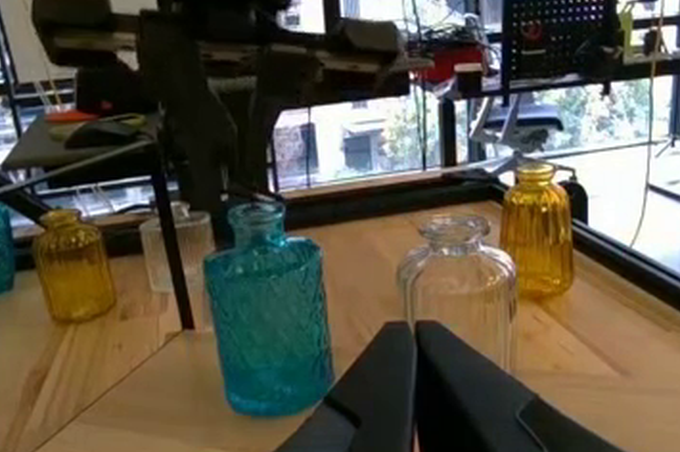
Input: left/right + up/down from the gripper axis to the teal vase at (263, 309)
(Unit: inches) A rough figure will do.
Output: 2 to the left; 4 down
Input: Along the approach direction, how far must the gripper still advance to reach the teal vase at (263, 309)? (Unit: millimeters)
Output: 193
